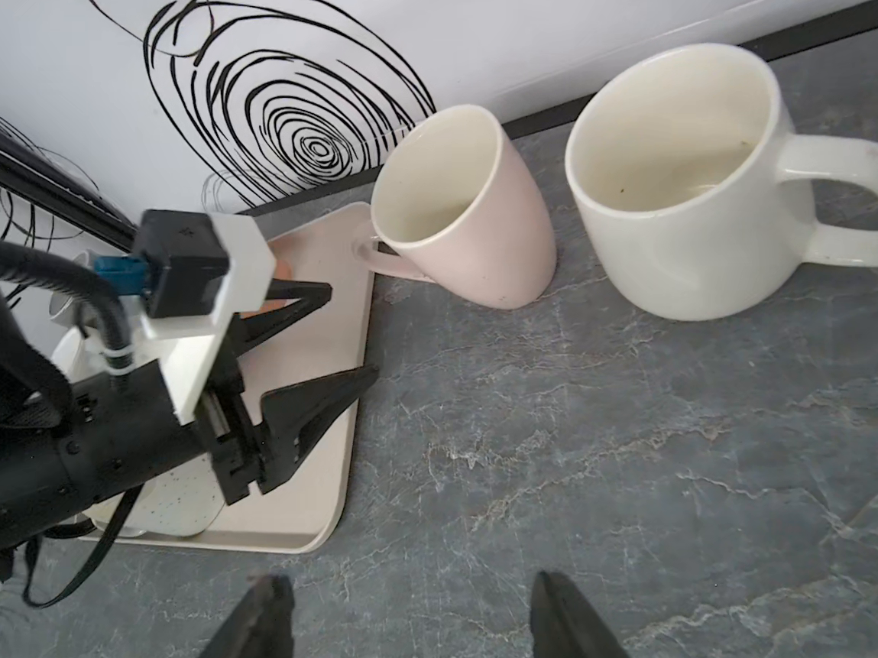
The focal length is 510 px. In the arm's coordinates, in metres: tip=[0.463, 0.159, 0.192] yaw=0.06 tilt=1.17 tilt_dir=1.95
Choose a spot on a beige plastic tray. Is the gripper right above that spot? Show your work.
Beige plastic tray: pixel (286, 520)
Going straight down, the gripper lands at: (657, 639)
Offset right in the image ≈ -0.234 m
Offset up in the image ≈ 0.077 m
Image right, in the arm's axes = (cos(yaw), sin(yaw)) = (cos(0.06), sin(0.06)) = (0.998, 0.060)
Image up, in the arm's axes = (-sin(yaw), cos(yaw)) = (-0.060, 0.998)
Move = offset right × image right + offset up × image up = -0.234 × (0.998, 0.060) + 0.077 × (-0.060, 0.998) = (-0.238, 0.063) m
Goal = tip + move = (0.463, 0.159) + (-0.238, 0.063) = (0.225, 0.222) m
Length of the move = √((-0.238)² + 0.063²) = 0.246 m
Lined up (within 0.02 m)? 0.246 ≥ 0.02, so no
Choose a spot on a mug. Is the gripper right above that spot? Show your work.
Mug: pixel (460, 237)
Going straight down, the gripper lands at: (657, 639)
Offset right in the image ≈ -0.026 m
Offset up in the image ≈ 0.153 m
Image right, in the arm's axes = (cos(yaw), sin(yaw)) = (cos(0.06), sin(0.06)) = (0.998, 0.060)
Image up, in the arm's axes = (-sin(yaw), cos(yaw)) = (-0.060, 0.998)
Move = offset right × image right + offset up × image up = -0.026 × (0.998, 0.060) + 0.153 × (-0.060, 0.998) = (-0.035, 0.151) m
Goal = tip + move = (0.463, 0.159) + (-0.035, 0.151) = (0.428, 0.310) m
Length of the move = √((-0.035)² + 0.151²) = 0.155 m
Lined up (within 0.02 m)? 0.155 ≥ 0.02, so no
